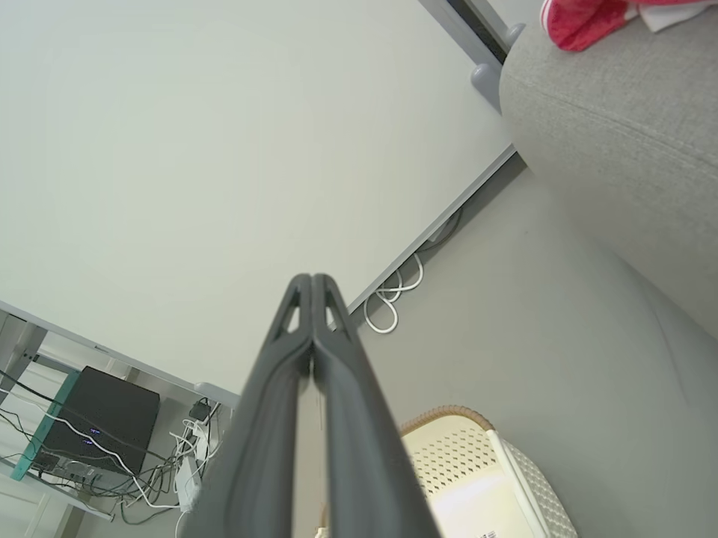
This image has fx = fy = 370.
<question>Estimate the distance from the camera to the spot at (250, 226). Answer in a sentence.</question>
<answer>It's about 74.6 cm away.</answer>
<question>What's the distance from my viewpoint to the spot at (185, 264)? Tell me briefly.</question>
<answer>76.5 cm, roughly.</answer>
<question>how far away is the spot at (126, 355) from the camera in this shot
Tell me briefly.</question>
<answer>Maybe 86.6 cm.</answer>
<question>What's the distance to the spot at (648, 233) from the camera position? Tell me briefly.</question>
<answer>Depth: 27.5 cm.</answer>
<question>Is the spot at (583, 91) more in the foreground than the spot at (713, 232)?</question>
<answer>No.</answer>
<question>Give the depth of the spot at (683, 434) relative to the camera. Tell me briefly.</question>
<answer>Somewhere near 42.9 cm.</answer>
